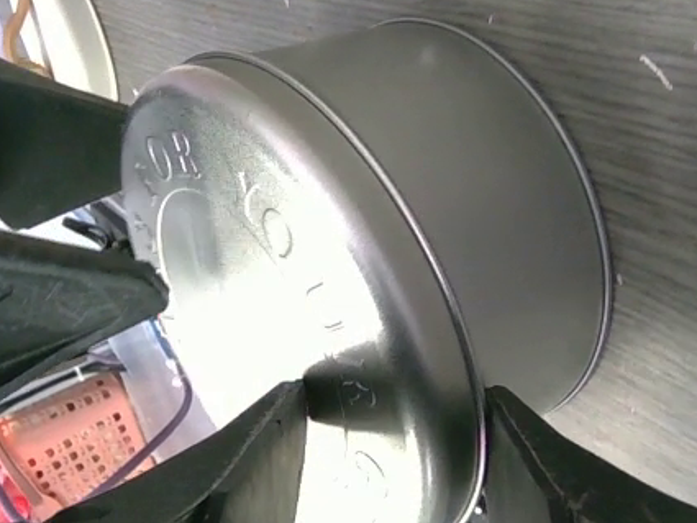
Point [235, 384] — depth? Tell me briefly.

The camera sees point [235, 384] at a depth of 190 millimetres.

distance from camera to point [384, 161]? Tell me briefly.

Point [384, 161] has a depth from the camera of 132 millimetres.

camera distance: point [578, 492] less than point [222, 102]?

Yes

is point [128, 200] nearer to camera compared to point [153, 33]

Yes

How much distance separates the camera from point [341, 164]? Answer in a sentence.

From the look of it, point [341, 164] is 129 millimetres from the camera.

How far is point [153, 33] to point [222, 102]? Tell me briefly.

Between point [153, 33] and point [222, 102], the distance is 234 millimetres.

